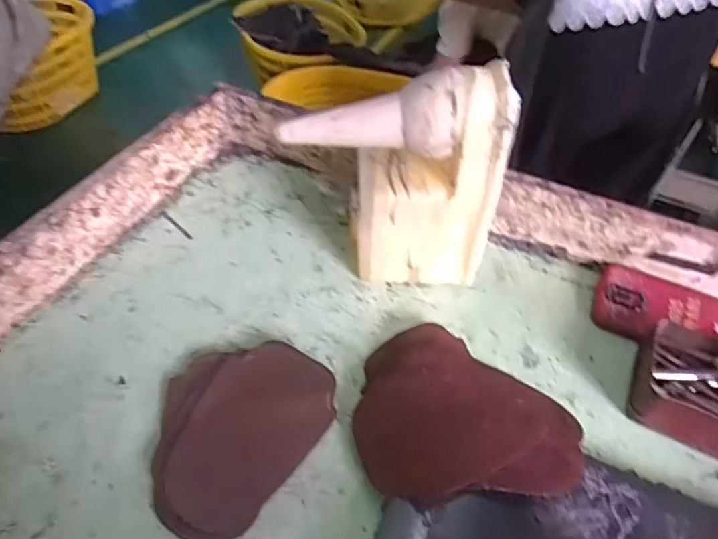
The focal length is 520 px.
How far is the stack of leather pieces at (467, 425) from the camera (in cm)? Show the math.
Edges: (352, 425), (581, 427)
Real size ≈ 19.1 cm
Apparent size = √((581 − 352)² + (427 − 425)²) = 229 px
Distance = focal length × real size ÷ apparent size = 520 × 19.1 ÷ 229 = 43.4 cm
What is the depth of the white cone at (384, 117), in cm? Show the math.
Edges: (276, 137), (470, 73)
Real size ≈ 17.4 cm
Apparent size = √((470 − 276)² + (137 − 73)²) = 204 px
Distance = focal length × real size ÷ apparent size = 520 × 17.4 ÷ 204 = 44.4 cm
